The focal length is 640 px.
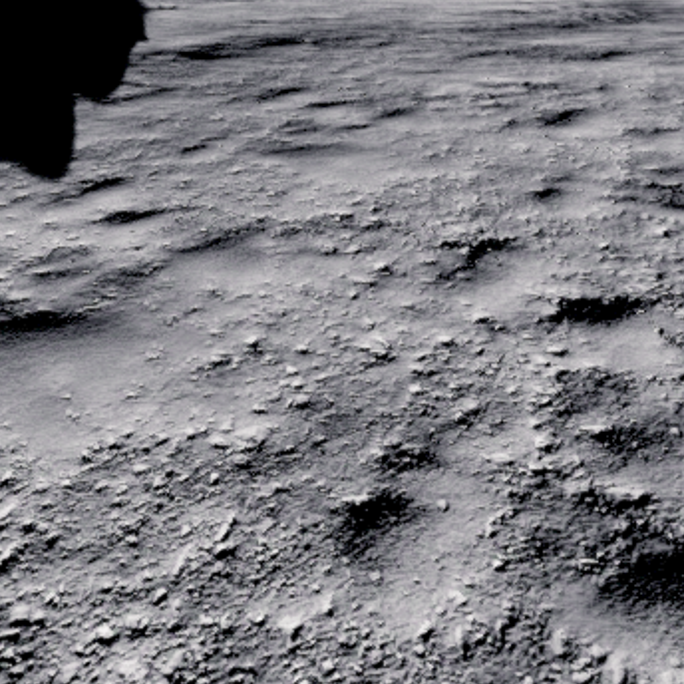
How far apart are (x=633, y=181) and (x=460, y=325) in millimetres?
3136

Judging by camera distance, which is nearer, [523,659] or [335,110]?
[523,659]

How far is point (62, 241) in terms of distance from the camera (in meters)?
5.41

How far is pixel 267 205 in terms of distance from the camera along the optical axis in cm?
596

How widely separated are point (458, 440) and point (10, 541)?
7.23ft

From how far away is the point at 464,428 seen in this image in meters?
3.48

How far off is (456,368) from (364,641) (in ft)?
5.78

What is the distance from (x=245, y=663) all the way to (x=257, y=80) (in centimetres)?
961

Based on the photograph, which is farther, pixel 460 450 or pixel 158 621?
pixel 460 450

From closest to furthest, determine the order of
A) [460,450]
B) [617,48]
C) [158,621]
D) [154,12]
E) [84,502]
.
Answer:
[158,621]
[84,502]
[460,450]
[617,48]
[154,12]

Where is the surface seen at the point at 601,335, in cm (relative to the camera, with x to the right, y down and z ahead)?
(160, -7, 417)

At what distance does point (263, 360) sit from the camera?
13.0ft

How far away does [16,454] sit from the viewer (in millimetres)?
3314

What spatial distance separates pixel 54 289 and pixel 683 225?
5.06 meters

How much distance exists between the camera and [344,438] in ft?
11.2

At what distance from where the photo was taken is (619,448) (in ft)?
11.1

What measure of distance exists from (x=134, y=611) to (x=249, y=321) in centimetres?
212

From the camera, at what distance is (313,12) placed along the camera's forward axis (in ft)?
53.9

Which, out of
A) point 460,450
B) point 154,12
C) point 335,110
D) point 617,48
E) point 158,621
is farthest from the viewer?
point 154,12

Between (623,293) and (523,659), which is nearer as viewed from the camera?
(523,659)

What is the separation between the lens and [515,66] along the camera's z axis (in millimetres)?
10463

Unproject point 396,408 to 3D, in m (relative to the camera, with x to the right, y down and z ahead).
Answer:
(0.28, 0.35, 3.61)

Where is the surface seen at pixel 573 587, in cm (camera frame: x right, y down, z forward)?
(90, 96, 275)
